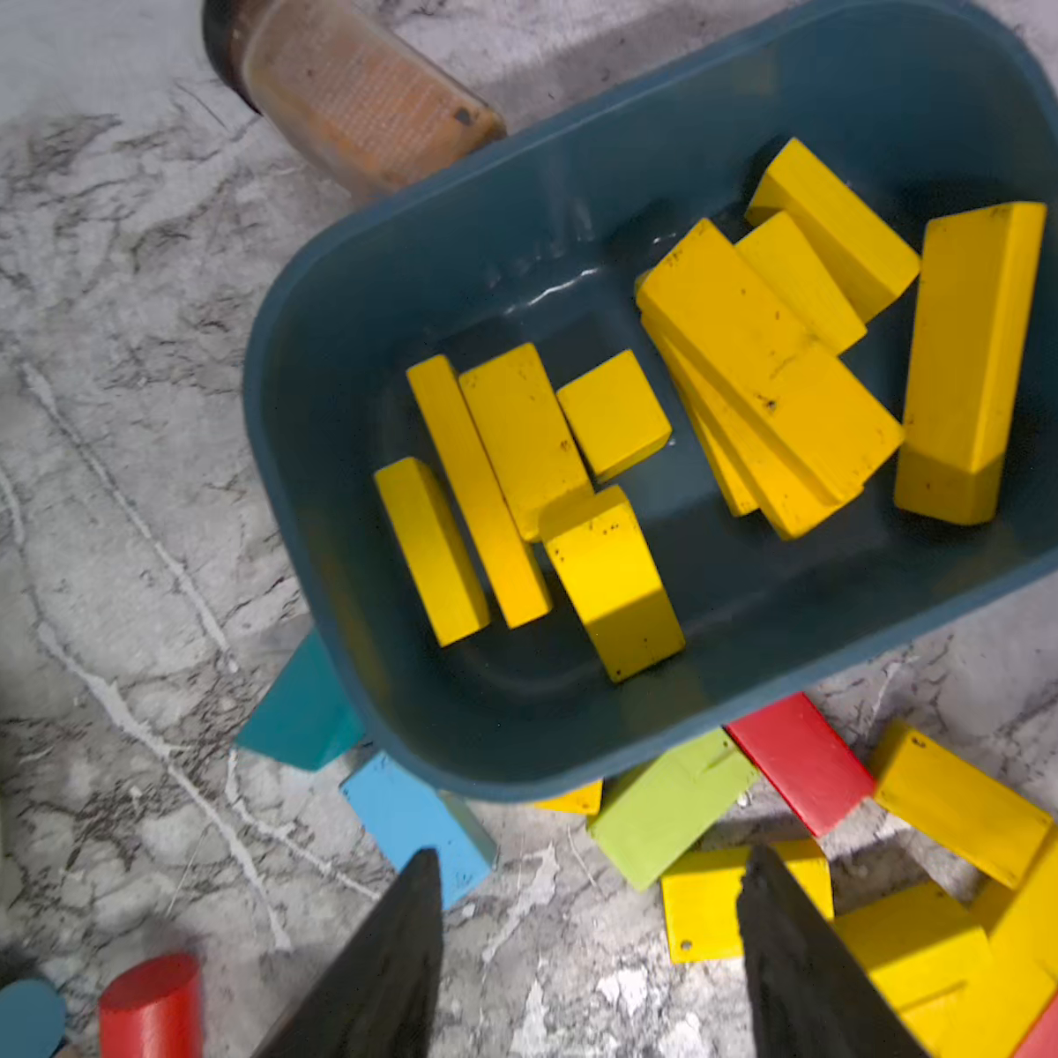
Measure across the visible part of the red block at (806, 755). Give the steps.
Physical size ≈ 2.7 cm
Opposite edges: (772, 783), (834, 733)
Size in pixels = √((834 - 772)² + (783 - 733)²) = 80 px
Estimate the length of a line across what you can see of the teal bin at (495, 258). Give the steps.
Physical size ≈ 16.2 cm
Opposite edges: (571, 110), (829, 674)
Size in pixels = √((829 - 571)² + (674 - 110)²) = 620 px
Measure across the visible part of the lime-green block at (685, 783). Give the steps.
Physical size ≈ 5.8 cm
Opposite edges: (609, 858), (730, 740)
Size in pixels = √((730 - 609)² + (858 - 740)²) = 169 px
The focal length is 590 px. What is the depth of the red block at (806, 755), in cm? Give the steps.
Distance = focal length · physical size / size in pixels = 590 · 2.7 / 80 = 19.9 cm
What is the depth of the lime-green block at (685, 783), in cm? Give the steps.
Distance = focal length · physical size / size in pixels = 590 · 5.8 / 169 = 20.2 cm
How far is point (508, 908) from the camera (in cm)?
22.2
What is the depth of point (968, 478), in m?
0.19
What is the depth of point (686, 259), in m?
0.18
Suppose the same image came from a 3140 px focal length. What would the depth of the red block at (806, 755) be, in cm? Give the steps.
Distance = focal length · physical size / size in pixels = 3140 · 2.7 / 80 = 106.0 cm
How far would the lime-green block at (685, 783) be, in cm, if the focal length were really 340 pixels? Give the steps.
Distance = focal length · physical size / size in pixels = 340 · 5.8 / 169 = 11.7 cm
